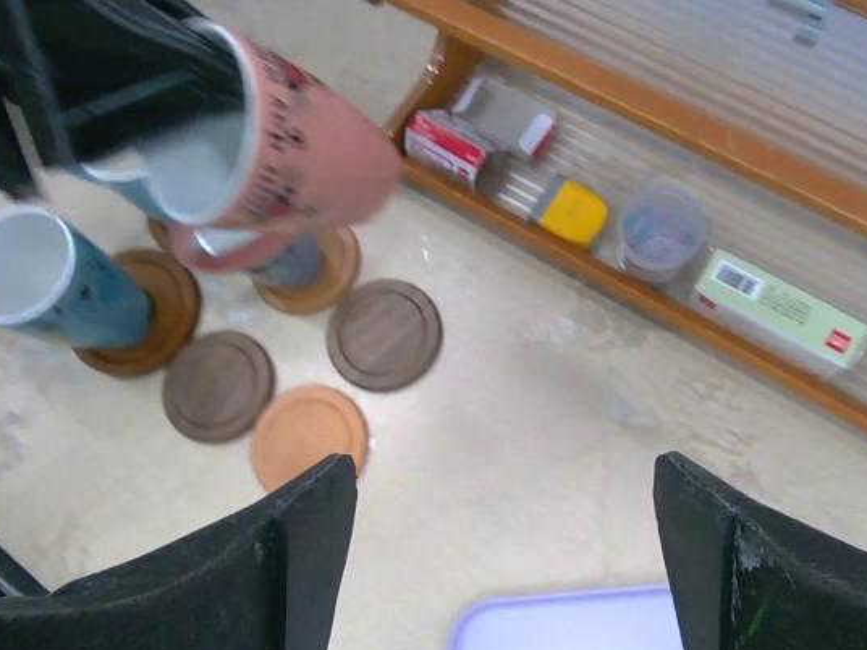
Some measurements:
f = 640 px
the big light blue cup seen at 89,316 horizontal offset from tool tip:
Left by 0.29 meters.
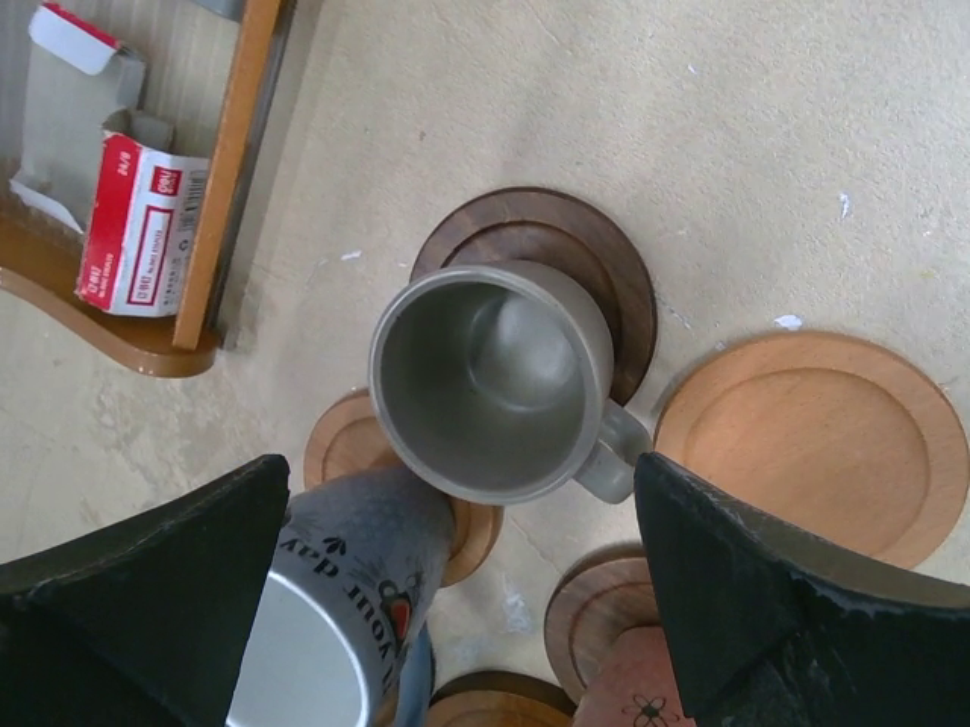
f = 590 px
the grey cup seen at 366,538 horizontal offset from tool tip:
Left by 0.03 meters.
